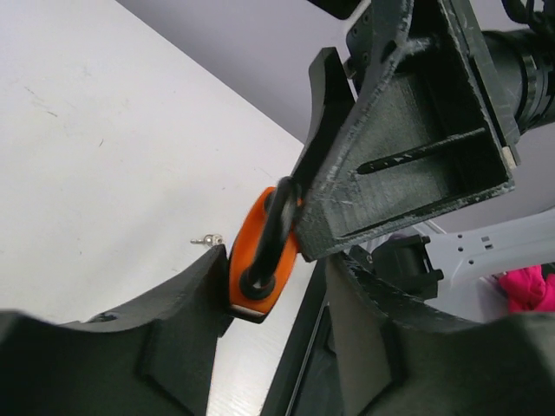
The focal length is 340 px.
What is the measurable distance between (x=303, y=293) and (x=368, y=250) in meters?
0.17

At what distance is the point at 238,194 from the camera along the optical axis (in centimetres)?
51.6

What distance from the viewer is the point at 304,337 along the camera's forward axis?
448 millimetres

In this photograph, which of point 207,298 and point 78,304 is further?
point 78,304

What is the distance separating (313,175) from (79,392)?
12.8 cm

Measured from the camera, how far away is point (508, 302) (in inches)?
28.83

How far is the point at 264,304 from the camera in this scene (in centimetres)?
10.9

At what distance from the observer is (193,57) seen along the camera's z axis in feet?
2.24

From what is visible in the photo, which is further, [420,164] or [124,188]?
[124,188]

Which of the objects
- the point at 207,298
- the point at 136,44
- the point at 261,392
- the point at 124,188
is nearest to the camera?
the point at 207,298

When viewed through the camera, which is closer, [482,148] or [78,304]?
[482,148]

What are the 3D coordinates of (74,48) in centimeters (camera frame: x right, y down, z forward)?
(-30.6, -24.7, 50.2)

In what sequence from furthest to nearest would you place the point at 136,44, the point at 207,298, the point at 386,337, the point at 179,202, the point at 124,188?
the point at 136,44
the point at 179,202
the point at 124,188
the point at 207,298
the point at 386,337

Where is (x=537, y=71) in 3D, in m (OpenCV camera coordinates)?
(0.121, -0.067, 0.158)

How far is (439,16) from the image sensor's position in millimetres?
122

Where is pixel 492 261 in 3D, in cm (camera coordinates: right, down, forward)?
(24.0, 5.4, 37.9)

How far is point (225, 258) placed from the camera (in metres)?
0.14

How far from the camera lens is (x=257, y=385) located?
0.38 meters

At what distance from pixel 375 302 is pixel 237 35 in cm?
65.7

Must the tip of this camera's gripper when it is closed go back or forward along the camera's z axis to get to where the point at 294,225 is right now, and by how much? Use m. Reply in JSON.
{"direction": "back", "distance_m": 0.039}

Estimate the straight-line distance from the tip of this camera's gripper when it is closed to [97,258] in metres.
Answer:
0.29

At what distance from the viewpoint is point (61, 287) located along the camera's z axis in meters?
0.33

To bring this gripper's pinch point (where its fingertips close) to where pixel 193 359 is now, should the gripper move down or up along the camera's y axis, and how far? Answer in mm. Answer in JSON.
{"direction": "down", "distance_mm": 22}

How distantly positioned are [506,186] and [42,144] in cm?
46.5

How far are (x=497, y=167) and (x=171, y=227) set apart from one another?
0.38 metres

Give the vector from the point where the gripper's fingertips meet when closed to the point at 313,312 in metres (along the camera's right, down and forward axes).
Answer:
(0.049, 0.121, 0.326)

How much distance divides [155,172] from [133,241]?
0.11 metres
